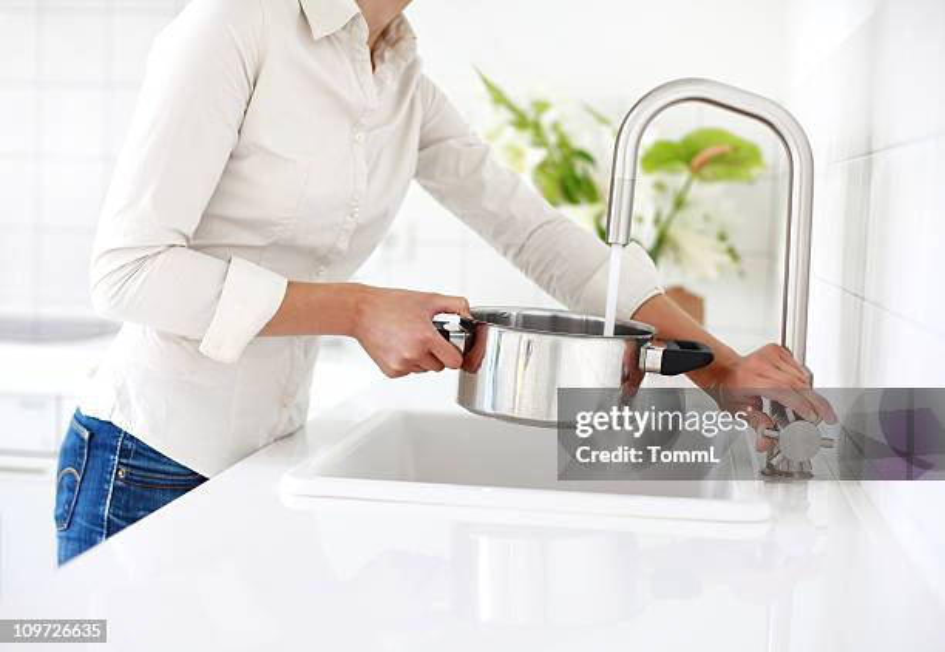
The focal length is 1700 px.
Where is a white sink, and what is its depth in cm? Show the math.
Pixel: (510, 472)
Edges: (287, 472), (760, 495)
Size in the image = √((760 − 287)² + (495 − 472)²) = 474 px
True size ≈ 52.4 cm
Distance from the camera = focal length × true size ÷ size in the image = 1700 × 52.4 ÷ 474 = 187.9 cm
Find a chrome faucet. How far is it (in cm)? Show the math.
Pixel: (795, 221)
Edges: (681, 79), (808, 475)
Size in the image = √((808 − 681)² + (475 − 79)²) = 416 px
True size ≈ 40.4 cm
Distance from the camera = focal length × true size ÷ size in the image = 1700 × 40.4 ÷ 416 = 165.1 cm
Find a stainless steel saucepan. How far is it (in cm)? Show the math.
Pixel: (555, 360)
Edges: (462, 366), (709, 354)
Size in the image = √((709 − 462)² + (366 − 354)²) = 247 px
True size ≈ 23.8 cm
Distance from the camera = focal length × true size ÷ size in the image = 1700 × 23.8 ÷ 247 = 163.8 cm
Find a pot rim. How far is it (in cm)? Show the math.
Pixel: (572, 314)
Edges: (470, 312), (655, 332)
Size in the image = √((655 − 470)² + (332 − 312)²) = 186 px
True size ≈ 18.5 cm
Distance from the camera = focal length × true size ÷ size in the image = 1700 × 18.5 ÷ 186 = 169.1 cm
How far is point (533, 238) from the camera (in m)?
2.092
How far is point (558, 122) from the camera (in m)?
2.998
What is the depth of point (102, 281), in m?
1.672
